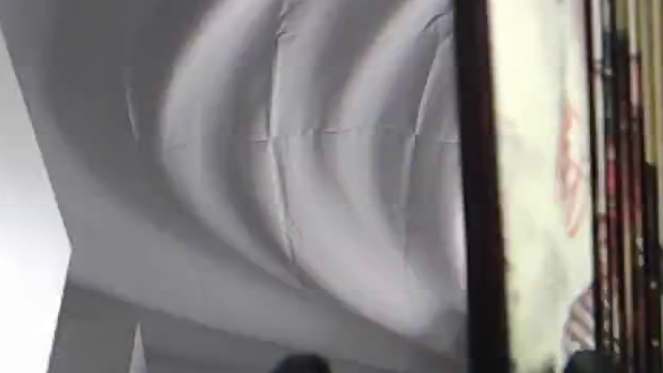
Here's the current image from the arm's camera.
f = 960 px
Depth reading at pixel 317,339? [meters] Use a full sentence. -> From the look of it, pixel 317,339 is 2.12 metres from the camera.
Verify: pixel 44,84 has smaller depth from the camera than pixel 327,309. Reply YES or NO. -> YES
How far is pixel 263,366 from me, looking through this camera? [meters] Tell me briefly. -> Pixel 263,366 lies at roughly 2.17 metres from the camera.
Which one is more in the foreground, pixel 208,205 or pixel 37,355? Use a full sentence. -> Between pixel 208,205 and pixel 37,355, the one more in the foreground is pixel 37,355.
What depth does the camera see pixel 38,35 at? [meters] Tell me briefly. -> The picture puts pixel 38,35 at a depth of 1.48 metres.
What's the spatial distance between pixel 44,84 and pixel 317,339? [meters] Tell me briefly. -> The distance from pixel 44,84 to pixel 317,339 is 0.85 metres.
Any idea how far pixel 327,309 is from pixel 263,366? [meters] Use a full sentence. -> The real-world distance between pixel 327,309 and pixel 263,366 is approximately 0.22 metres.
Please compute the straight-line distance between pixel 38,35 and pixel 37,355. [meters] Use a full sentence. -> The segment joining pixel 38,35 and pixel 37,355 has a length of 1.03 metres.
